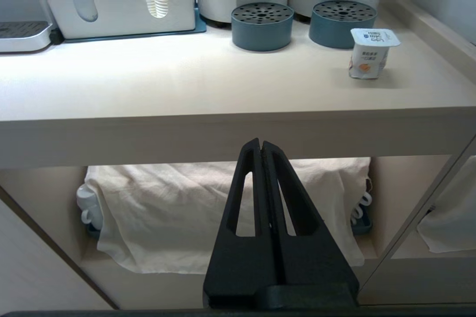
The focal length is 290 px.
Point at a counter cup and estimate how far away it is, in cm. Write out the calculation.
Pixel: (371, 52)
Edges: (373, 79), (375, 29)
Size in pixels = √((375 − 373)² + (79 − 29)²) = 50 px
True size ≈ 7.4 cm
Distance from the camera = focal length × true size / size in pixels = 290 × 7.4 / 50 = 42.9 cm
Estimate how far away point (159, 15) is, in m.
0.59
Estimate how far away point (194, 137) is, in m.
0.43
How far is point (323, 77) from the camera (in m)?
0.47
